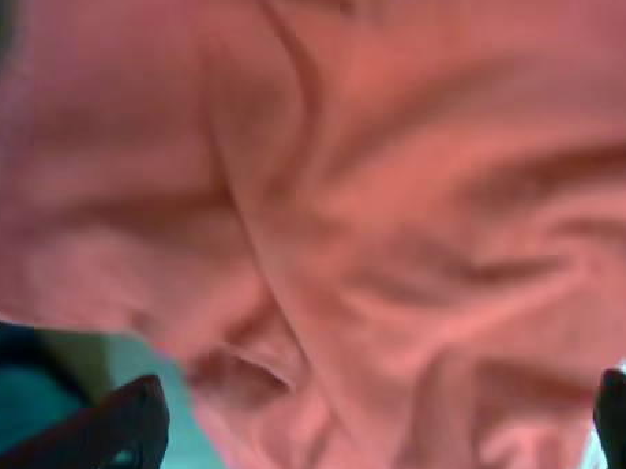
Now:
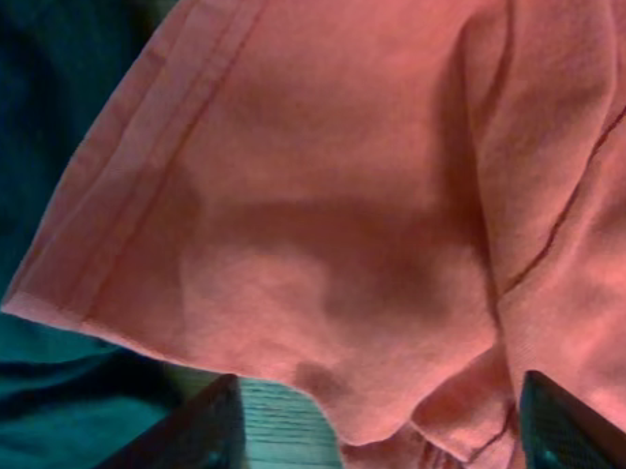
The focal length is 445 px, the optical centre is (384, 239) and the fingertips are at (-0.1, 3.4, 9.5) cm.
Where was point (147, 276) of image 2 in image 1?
[1, 263]
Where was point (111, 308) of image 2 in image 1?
out of view
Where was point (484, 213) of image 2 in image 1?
[230, 186]
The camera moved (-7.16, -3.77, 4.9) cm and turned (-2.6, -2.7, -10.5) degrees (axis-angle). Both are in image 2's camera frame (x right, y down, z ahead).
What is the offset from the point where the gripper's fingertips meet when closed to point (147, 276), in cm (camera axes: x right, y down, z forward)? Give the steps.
Match in image 1: (1, 263)
Lens distortion: small
With the camera's turn undone = (1, 263) rotated by (2.6, 2.7, 10.5) degrees = (39, 177)
Parallax in x = 39 − 147 = -108 px
Pixels from centre = 39 − 384 = -345 px
Depth = (focal length × move right − pixels from centre × move ahead) / parallax = (445 × (-7.16) − (-345) × 4.9) / (-108) = (-3186.2 − (-1690.5)) / (-108) = -1495.7 / (-108) = 13.8 cm
Right of the camera = (x − centre x) × depth / focal length = (147 − 384) × 13.8 / 445 = -7.3 cm
Down from the camera = (y − centre y) × depth / focal length = (276 − 239) × 13.8 / 445 = 1.1 cm
From the fingertips = (right, down, depth) − fingertips = (-7.3, 1.1, 13.8) − (-0.1, 3.4, 9.5) = (-7.2, -2.3, 4.3) cm
Between the fingers? no
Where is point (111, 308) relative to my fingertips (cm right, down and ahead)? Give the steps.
Match in image 1: out of view, so can't triangulate
Depth by eye ≈ 12.5 cm
Right of the camera = (x − centre x) × depth / focal length = (111 − 384) × 12.5 / 445 = -7.7 cm
Down from the camera = (y − centre y) × depth / focal length = (308 − 239) × 12.5 / 445 = 1.9 cm
From the fingertips = (right, down, depth) − fingertips = (-7.7, 1.9, 12.5) − (-0.1, 3.4, 9.5) = (-7.6, -1.5, 3.0) cm
Between the fingers? no
